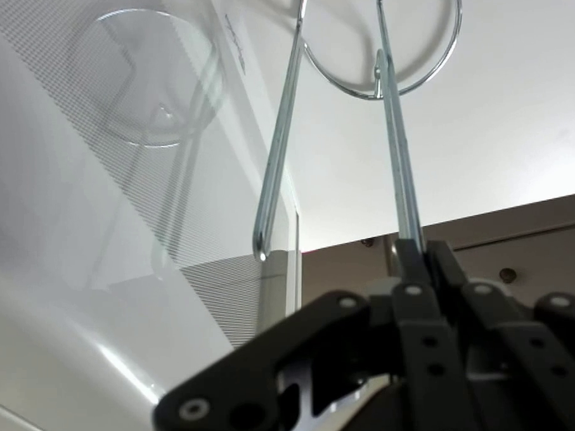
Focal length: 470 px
Please tell me the depth of the point at (264, 134) as seen from the camera.
A: 39.3 cm
B: 19.1 cm
Answer: A
Identify the one closer to the camera: the point at (473, 57) or the point at (25, 150).
A: the point at (473, 57)
B: the point at (25, 150)
Answer: B
How far off is the point at (466, 94) from whoever took this picture?
A: 190.8 cm
B: 39.8 cm
C: 87.1 cm
D: 417.9 cm
Answer: B
Which is closer to the camera if you compare the point at (354, 388) and the point at (193, 430)?
A: the point at (193, 430)
B: the point at (354, 388)
Answer: A
Camera distance of the point at (127, 240)?
A: 3.7 cm
B: 1.8 cm
C: 15.3 cm
D: 7.5 cm
Answer: C
how far apart the point at (466, 94) and the point at (127, 240)
A: 34.1 cm
B: 59.9 cm
Answer: A
